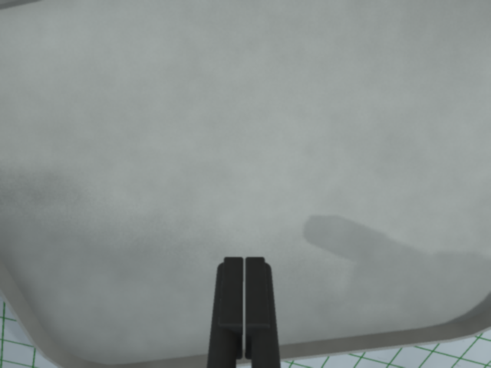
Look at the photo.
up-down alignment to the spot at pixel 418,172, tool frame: 15 mm up.
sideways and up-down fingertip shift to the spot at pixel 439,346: 136 mm to the right and 120 mm down.
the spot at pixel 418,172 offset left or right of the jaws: 92 mm to the right.
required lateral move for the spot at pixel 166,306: Left.
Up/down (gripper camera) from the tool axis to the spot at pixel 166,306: Down.
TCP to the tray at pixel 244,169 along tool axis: 61 mm.
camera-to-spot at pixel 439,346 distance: 246 mm.
